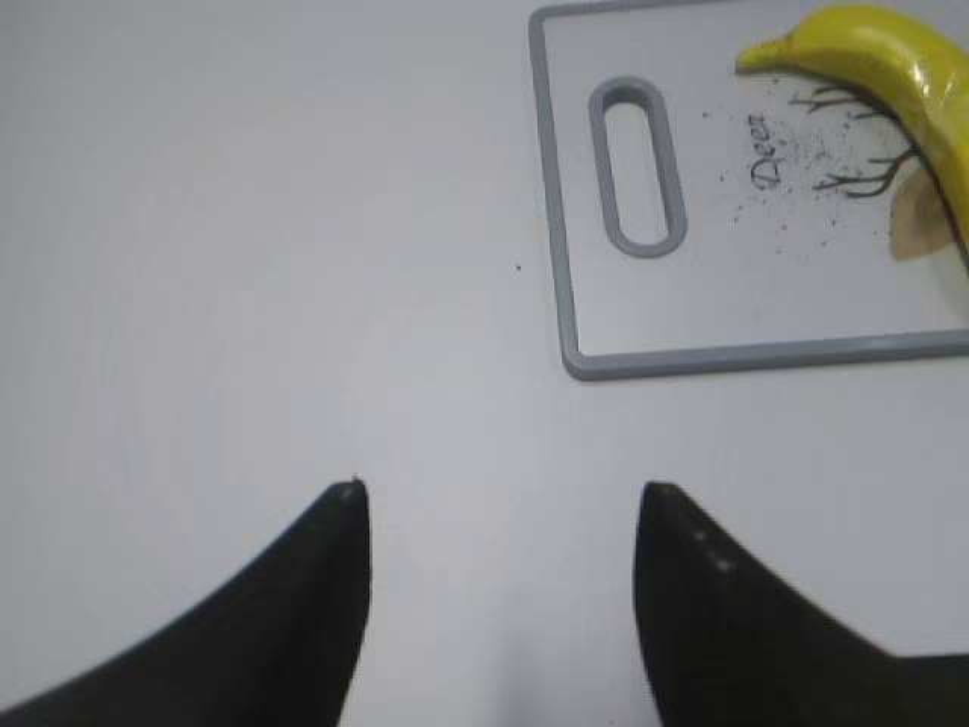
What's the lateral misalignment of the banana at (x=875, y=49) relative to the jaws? right: 18.6 cm
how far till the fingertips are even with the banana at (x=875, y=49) 29.6 cm
